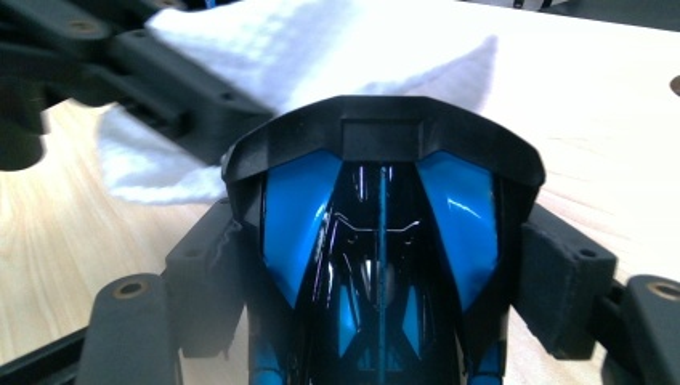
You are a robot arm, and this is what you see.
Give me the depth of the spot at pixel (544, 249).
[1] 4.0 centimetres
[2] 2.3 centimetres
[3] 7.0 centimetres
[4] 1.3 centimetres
3
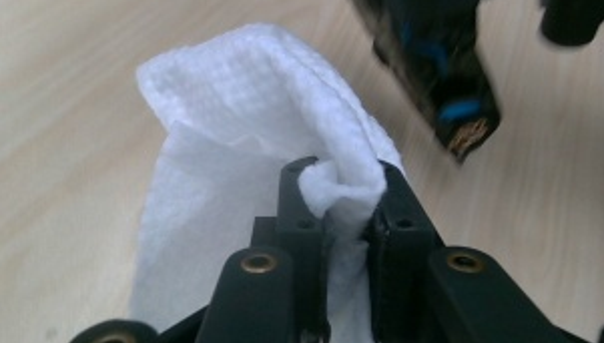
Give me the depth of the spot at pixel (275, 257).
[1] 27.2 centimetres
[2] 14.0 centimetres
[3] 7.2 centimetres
3
